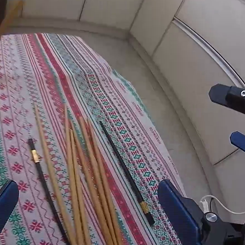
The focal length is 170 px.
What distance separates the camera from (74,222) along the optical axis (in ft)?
0.611

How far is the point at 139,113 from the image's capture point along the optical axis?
1.226 ft

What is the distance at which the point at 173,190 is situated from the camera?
9.5 cm

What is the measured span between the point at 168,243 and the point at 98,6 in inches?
50.01

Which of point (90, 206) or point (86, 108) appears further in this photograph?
point (86, 108)

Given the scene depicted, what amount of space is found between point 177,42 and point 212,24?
0.249 meters

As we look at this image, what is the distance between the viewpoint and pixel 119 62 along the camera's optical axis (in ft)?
3.382

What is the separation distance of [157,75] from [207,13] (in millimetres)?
520

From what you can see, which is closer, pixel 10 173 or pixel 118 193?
pixel 10 173

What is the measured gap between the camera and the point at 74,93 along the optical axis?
33.0 cm

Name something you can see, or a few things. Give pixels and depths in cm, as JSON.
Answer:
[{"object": "striped tablecloth", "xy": [38, 63], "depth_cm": 33.6}]

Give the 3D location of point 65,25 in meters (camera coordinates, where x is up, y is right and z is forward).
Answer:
(0.700, -0.367, 1.025)

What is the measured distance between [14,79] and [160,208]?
1.182 feet

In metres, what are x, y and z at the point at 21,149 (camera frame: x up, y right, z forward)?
(-0.038, -0.147, 0.218)

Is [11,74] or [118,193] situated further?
[11,74]

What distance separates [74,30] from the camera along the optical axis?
3.565 feet

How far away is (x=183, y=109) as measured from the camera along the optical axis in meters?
0.877

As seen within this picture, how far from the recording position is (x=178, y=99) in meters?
0.885
